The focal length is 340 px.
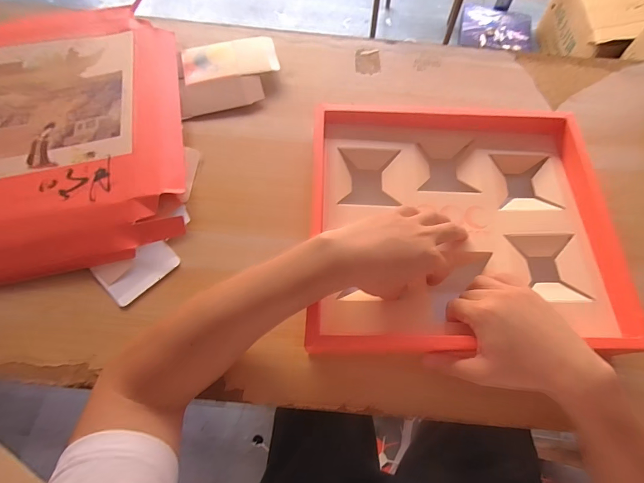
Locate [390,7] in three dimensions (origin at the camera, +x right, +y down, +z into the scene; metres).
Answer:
(0.365, -1.230, 1.798)

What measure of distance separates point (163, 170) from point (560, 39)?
6.143ft

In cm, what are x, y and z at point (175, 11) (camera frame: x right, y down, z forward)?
(-73.7, -116.8, 179.6)

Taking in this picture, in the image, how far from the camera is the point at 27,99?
0.53 meters

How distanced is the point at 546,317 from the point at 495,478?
1.139 feet

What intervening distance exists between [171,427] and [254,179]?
31.0 cm

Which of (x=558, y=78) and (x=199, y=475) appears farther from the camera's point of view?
(x=199, y=475)

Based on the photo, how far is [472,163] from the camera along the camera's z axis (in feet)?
1.50

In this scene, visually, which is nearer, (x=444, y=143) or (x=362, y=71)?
(x=444, y=143)

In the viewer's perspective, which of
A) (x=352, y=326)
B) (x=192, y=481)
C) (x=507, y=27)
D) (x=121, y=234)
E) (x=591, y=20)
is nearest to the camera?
(x=352, y=326)

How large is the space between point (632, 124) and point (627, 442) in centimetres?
48.4

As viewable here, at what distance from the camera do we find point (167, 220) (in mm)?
447

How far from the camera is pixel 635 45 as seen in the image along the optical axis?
117.1cm

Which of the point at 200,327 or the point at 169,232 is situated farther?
the point at 169,232

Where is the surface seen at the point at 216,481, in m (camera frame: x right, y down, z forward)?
(-0.284, 0.654, 0.921)

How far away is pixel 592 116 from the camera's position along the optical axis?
517 millimetres

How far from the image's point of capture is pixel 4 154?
47.9 cm

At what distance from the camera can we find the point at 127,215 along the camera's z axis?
44.0cm

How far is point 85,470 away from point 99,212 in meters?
0.29

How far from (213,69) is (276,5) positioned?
5.266 ft

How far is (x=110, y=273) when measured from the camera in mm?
431

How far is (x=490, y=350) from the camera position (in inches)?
12.07

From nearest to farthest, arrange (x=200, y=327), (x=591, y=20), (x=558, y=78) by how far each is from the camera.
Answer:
(x=200, y=327) < (x=558, y=78) < (x=591, y=20)
